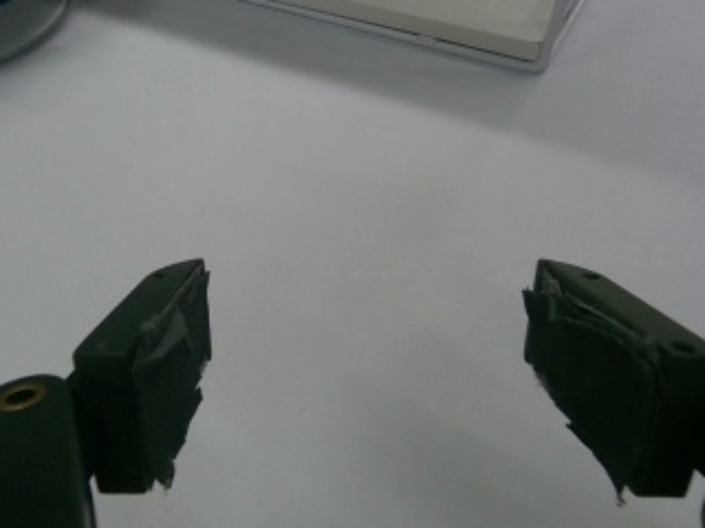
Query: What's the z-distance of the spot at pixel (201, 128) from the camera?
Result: ~233 mm
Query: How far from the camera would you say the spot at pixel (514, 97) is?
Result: ~228 mm
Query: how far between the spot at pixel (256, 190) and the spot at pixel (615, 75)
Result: ~177 mm
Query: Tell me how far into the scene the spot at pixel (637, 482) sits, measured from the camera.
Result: ~72 mm
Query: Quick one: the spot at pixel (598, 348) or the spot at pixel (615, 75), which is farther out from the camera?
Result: The spot at pixel (615, 75)
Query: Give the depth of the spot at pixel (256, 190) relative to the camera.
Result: ~209 mm
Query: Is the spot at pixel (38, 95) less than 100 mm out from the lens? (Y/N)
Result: N
